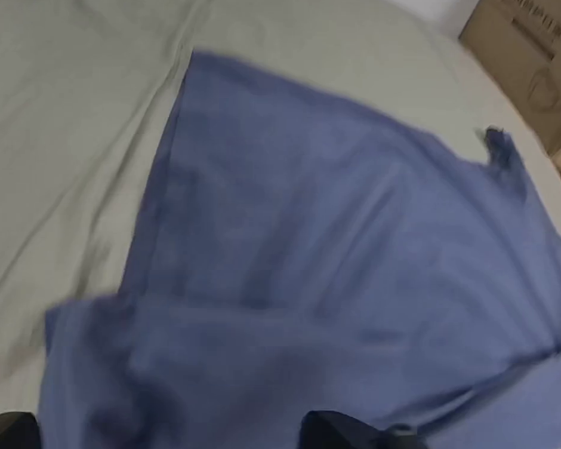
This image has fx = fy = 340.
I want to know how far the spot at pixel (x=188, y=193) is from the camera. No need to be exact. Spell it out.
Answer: nine inches
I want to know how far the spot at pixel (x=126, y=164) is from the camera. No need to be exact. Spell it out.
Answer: nine inches
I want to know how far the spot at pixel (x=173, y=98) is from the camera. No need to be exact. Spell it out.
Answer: eleven inches
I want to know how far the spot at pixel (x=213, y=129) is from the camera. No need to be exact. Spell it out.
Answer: eleven inches
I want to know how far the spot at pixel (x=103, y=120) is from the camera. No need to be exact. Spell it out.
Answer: nine inches
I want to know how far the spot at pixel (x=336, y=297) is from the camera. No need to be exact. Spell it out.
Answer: nine inches
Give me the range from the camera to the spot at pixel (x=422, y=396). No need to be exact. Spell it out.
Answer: nine inches
